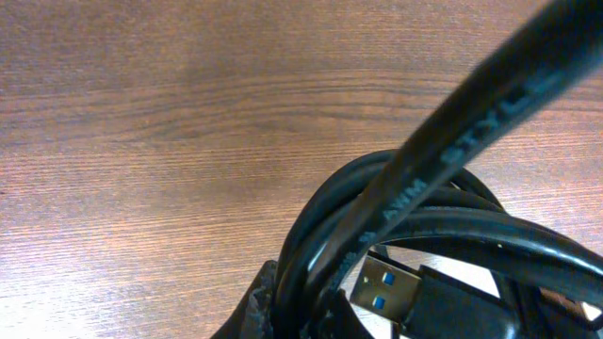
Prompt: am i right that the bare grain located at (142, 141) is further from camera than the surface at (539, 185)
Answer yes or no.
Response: No

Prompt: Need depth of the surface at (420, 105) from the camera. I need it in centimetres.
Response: 24.4 cm

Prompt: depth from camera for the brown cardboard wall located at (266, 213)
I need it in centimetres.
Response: No brown cardboard wall in view, so I can't say.

